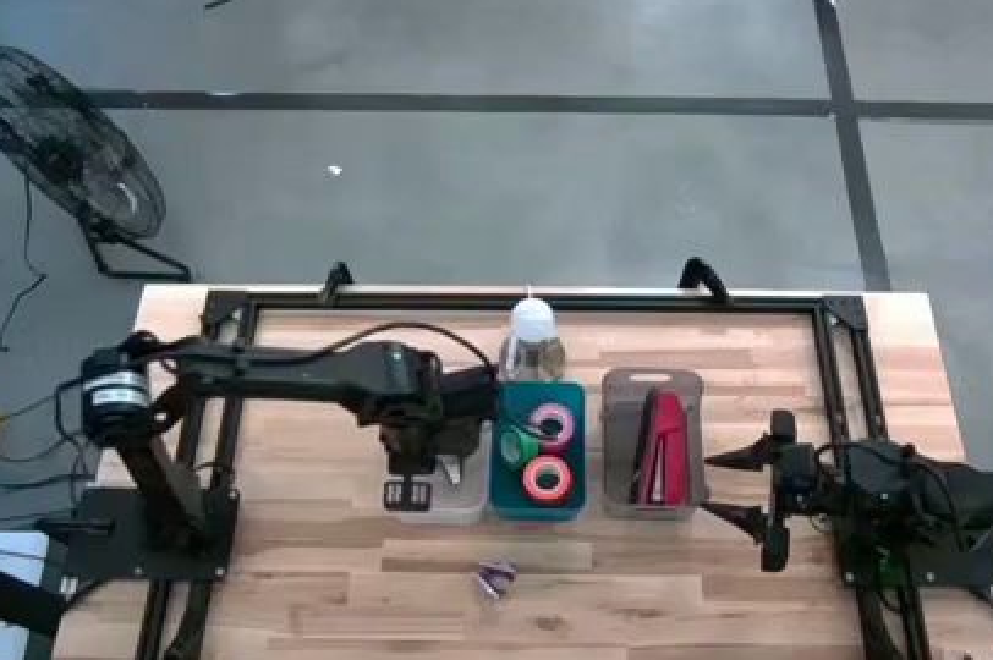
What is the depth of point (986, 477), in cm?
85.0
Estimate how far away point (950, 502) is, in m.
0.842
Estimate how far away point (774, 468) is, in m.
0.925
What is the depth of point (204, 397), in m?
0.698
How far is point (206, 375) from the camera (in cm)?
67.9
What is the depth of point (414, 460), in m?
0.939
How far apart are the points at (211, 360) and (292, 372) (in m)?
0.072
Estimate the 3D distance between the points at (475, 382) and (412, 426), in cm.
8.4
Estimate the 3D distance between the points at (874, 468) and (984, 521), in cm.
20.6
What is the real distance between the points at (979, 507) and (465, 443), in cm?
56.9
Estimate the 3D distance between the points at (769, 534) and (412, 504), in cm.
40.7
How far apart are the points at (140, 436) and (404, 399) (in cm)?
24.2
